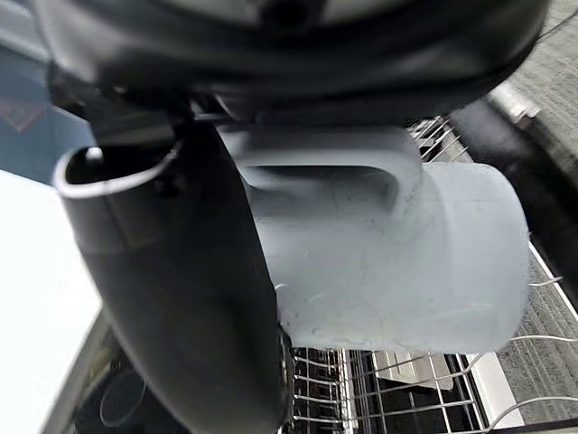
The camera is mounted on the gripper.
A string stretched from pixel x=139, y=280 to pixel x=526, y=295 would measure 10.1cm.
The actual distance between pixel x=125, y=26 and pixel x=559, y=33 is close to 109.5cm.
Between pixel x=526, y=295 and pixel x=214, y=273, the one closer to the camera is pixel x=214, y=273.
